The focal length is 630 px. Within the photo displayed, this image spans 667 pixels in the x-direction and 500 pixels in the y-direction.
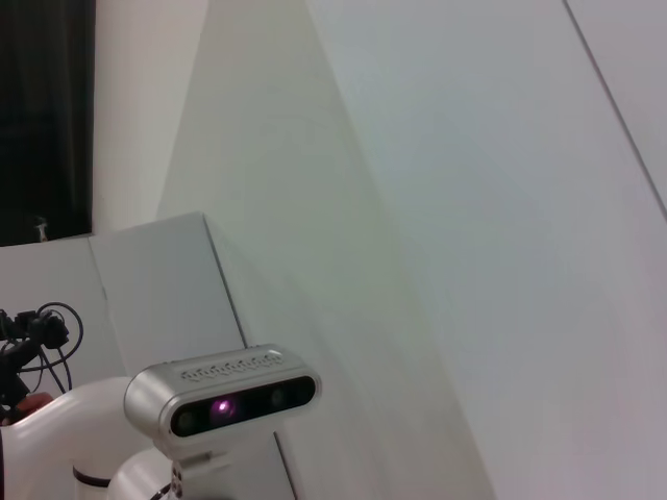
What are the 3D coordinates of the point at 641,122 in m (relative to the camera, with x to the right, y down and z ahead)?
(0.231, -0.100, 0.490)

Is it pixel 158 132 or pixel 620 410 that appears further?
pixel 158 132

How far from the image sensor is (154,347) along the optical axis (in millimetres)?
1680

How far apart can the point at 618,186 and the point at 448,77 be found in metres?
0.23

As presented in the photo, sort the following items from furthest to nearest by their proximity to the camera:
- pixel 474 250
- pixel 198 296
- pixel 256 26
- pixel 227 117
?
pixel 198 296
pixel 227 117
pixel 256 26
pixel 474 250

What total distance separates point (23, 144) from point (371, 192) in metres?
4.04

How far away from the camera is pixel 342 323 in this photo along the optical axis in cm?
115.9

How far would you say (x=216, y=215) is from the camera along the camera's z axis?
1647 mm

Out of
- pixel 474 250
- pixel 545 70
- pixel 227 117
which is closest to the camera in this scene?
pixel 545 70

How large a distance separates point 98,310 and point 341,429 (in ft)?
2.50

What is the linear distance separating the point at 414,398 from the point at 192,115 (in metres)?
0.97

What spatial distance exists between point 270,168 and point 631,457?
0.86 m

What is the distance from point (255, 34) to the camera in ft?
3.77

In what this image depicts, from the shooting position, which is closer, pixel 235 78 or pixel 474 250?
pixel 474 250

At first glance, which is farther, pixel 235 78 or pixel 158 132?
pixel 158 132

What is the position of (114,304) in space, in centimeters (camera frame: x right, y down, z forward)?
(-59.5, 13.9, 167.0)

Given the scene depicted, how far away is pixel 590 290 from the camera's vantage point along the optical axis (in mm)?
576

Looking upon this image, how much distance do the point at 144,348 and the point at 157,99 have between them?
719 mm

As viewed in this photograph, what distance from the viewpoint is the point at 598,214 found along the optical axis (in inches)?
21.50

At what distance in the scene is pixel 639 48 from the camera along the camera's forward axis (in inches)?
18.76

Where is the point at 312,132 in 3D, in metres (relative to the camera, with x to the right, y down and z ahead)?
(-0.047, -0.198, 1.049)

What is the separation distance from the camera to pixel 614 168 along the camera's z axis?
52.2 centimetres

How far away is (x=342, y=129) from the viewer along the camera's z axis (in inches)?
37.79
